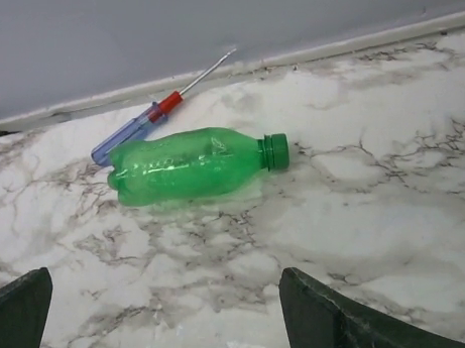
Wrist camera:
Which side of the green cap located at <273, 145> is its near side to the gripper, left or right, as the camera sees it? left
If you had to nudge the green cap located at <273, 145> out of the gripper's reach, which direction, left or right, in the camera frame would you nudge it? right
